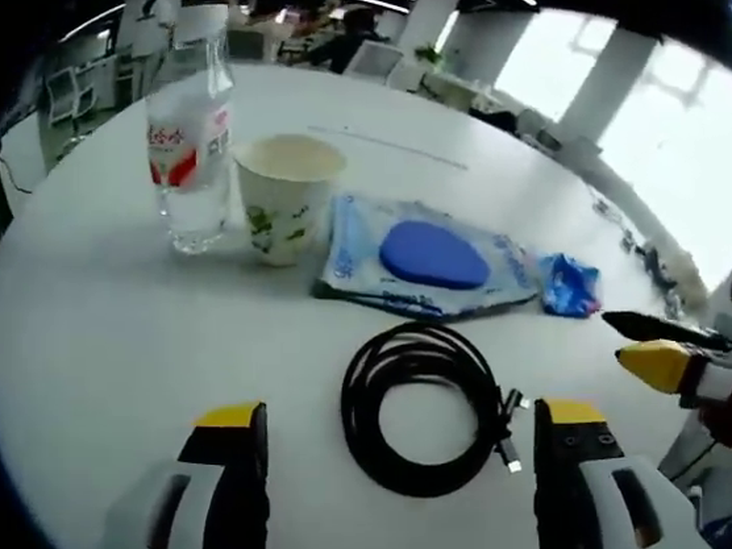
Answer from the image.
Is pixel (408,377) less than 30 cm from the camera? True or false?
True.
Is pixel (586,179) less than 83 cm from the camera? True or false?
False.
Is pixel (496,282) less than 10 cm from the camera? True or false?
False.
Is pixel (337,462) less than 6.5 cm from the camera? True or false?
False.
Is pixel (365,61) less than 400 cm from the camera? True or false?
True.
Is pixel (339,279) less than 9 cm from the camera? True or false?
False.
